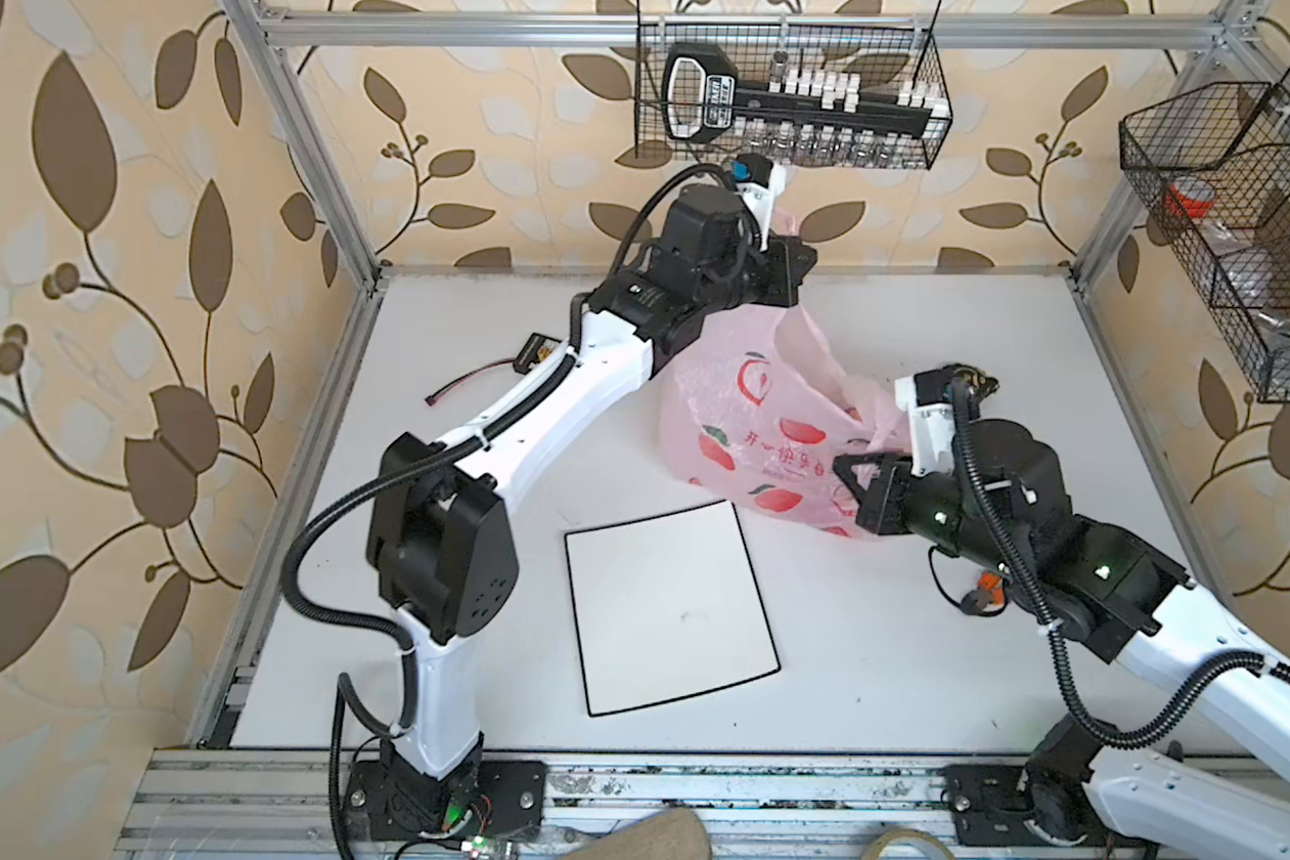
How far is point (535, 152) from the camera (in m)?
1.095
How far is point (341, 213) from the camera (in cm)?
116.1
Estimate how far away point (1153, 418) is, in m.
1.101
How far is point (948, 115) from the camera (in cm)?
84.6
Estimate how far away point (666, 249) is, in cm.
64.6
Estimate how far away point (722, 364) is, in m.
0.877
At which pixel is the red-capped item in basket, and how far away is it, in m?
(1191, 203), 0.904 m
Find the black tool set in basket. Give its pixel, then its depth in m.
(789, 115), 0.867 m
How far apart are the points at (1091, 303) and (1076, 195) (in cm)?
20.9
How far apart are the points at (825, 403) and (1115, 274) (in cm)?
70.0
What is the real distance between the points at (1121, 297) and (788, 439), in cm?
67.9
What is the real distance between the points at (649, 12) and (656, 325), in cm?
51.4
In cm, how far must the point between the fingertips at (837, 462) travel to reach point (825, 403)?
7.6
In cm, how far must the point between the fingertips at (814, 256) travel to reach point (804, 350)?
11.0
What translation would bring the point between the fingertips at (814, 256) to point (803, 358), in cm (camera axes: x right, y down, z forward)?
-0.5, 11.1, 4.2
